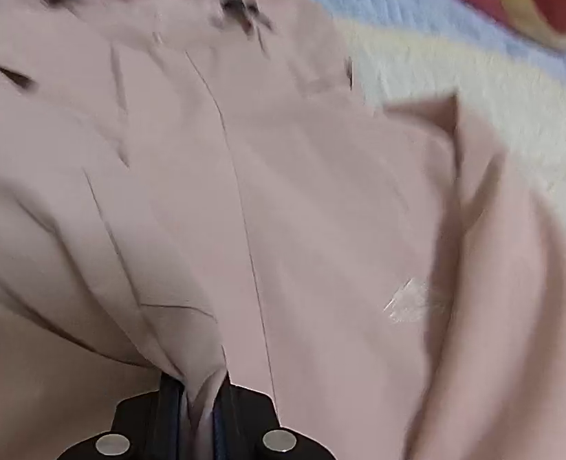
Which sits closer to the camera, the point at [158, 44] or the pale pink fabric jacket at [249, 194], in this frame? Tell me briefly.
Should be the pale pink fabric jacket at [249, 194].
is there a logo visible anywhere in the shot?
Yes, there's a small whitish logo toward the right side.
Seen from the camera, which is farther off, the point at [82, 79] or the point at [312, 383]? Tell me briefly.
The point at [82, 79] is further away.
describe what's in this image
A wrist or gripper camera view of a pale pink jacket laid out on a light-colored fabric surface, with part of it bunched up between two black gripper fingers.
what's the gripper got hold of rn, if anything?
a fold of the pink garment
